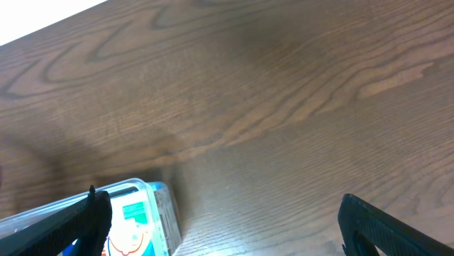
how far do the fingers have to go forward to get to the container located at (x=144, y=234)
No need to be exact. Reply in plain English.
Along the tool axis, the container located at (x=144, y=234) sits beyond the tool tip by 16 centimeters.
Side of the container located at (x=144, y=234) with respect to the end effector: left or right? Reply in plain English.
For alignment with the container located at (x=144, y=234), the direction of travel is left.
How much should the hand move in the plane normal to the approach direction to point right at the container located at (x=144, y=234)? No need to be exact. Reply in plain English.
The in-plane displacement from the gripper axis to the container located at (x=144, y=234) amounts to 12 centimeters left and 20 centimeters down.
